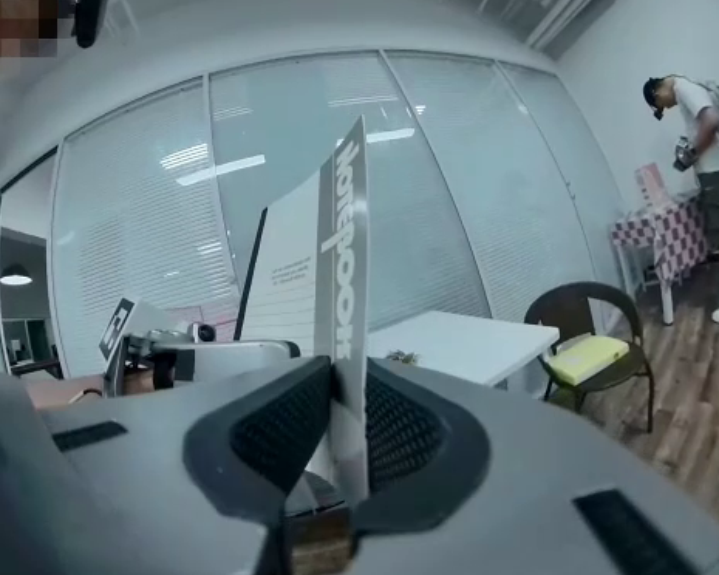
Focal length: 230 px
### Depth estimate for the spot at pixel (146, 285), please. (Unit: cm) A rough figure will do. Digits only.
80

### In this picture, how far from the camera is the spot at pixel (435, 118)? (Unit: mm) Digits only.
1059

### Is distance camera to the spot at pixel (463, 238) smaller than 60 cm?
no

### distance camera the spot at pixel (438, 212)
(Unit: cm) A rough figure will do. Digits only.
104

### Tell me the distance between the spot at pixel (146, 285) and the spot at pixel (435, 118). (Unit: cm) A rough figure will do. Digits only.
168

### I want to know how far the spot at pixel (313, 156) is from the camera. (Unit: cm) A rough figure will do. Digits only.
93

